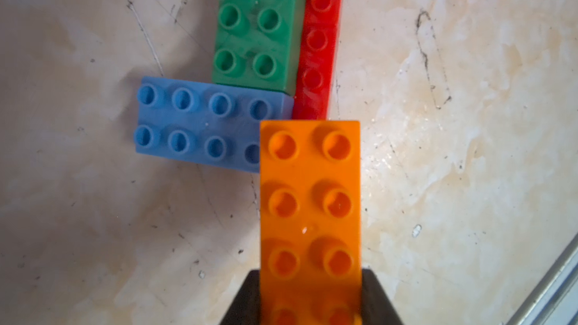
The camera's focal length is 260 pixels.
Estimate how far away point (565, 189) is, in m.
0.20
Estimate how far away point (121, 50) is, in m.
0.12
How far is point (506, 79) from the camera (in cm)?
17.5
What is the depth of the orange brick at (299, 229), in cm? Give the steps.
Actual size ≈ 3.1 cm
Opposite edges: (260, 229), (359, 229)
Apparent size = 359 - 260 = 99 px
Distance from the camera = focal length × actual size / apparent size = 260 × 3.1 / 99 = 8.1 cm
